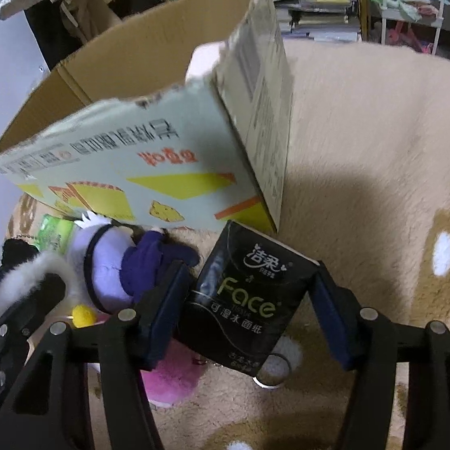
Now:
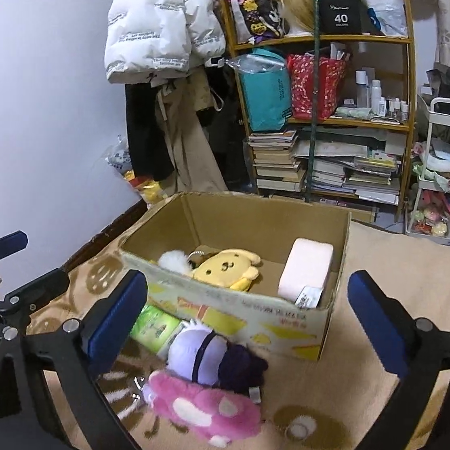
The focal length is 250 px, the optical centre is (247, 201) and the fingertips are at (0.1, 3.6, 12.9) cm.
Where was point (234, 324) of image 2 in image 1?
[116, 198]
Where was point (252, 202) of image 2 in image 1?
[135, 24]
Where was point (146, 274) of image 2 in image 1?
[12, 176]
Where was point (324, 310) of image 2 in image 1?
[191, 87]
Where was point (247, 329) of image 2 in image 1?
[132, 199]
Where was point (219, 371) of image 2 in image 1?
[121, 279]
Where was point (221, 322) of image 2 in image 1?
[107, 203]
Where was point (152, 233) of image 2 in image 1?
[30, 126]
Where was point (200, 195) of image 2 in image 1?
[78, 53]
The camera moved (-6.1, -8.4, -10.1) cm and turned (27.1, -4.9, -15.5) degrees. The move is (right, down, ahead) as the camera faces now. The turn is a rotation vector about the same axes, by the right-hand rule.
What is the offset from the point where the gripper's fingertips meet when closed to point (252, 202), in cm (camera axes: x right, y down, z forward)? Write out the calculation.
Same point in image 1: (135, 24)
Lens distortion: too large to triangulate
Estimated depth ≈ 32.7 cm
Right of the camera = (x - centre x) * depth / focal length = (252 - 247) * 32.7 / 250 = 0.7 cm
Down from the camera = (y - centre y) * depth / focal length = (202 - 201) * 32.7 / 250 = 0.1 cm
Offset = (right, down, depth) - fingertips = (0.7, 0.1, 32.7) - (0.1, 3.6, 12.9) = (0.6, -3.5, 19.8) cm
Would closing now pinch that exact spot? no
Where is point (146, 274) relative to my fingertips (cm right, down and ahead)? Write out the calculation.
Same point in image 1: (12, 176)
Lens distortion: too large to triangulate
Estimated depth ≈ 26.0 cm
Right of the camera ≈ -11.6 cm
Down from the camera ≈ 8.2 cm
Offset = (right, down, depth) - fingertips = (-11.6, 8.2, 26.0) - (0.1, 3.6, 12.9) = (-11.7, 4.6, 13.1) cm
Would closing now pinch that exact spot? no
